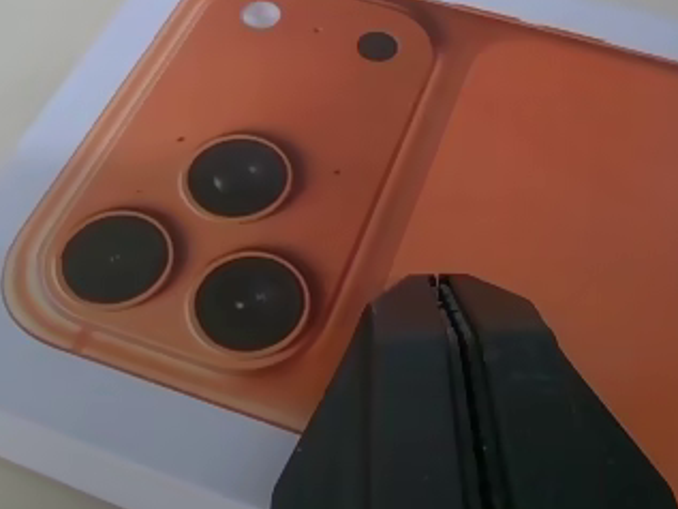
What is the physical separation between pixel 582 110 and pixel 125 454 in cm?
8.3

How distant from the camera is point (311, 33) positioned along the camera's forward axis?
13.8 centimetres

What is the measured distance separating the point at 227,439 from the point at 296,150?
0.045 m

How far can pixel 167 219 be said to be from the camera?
12.1cm

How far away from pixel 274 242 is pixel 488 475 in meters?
0.062

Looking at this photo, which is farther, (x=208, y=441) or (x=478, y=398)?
(x=208, y=441)

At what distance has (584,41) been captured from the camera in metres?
0.136

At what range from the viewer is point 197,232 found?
4.73 inches

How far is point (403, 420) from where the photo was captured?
67 mm

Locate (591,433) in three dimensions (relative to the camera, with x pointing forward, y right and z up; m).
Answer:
(0.067, 0.020, -0.014)

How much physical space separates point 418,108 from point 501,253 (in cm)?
2.8

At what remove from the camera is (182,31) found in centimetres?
13.8

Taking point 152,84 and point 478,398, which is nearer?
point 478,398

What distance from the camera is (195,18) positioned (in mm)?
139

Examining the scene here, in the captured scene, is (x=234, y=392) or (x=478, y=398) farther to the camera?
(x=234, y=392)

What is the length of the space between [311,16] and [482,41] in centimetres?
2.9

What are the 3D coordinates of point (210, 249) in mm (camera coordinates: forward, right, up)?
(119, -18, 1)

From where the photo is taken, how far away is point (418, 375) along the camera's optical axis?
2.79 inches

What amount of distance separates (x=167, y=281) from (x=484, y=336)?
0.054 m

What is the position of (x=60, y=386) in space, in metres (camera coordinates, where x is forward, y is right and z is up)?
(0.110, -0.036, -0.017)

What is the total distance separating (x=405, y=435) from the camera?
0.065 m
